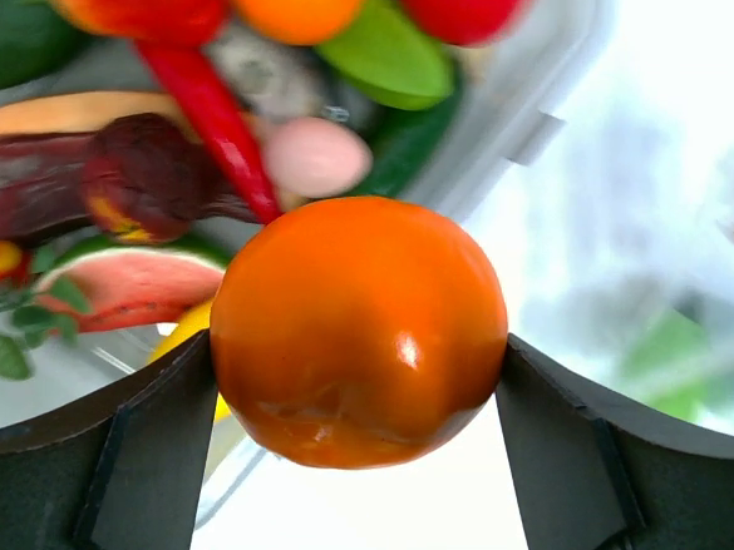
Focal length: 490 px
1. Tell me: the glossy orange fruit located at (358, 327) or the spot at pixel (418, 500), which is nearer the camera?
the glossy orange fruit located at (358, 327)
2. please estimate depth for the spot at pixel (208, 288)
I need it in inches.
12.1 in
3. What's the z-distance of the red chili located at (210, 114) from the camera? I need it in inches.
10.8 in
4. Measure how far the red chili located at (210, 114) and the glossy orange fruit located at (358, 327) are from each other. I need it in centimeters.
21.2 cm
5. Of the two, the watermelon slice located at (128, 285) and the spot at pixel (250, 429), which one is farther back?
the watermelon slice located at (128, 285)
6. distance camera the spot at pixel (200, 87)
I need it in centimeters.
27.2 cm
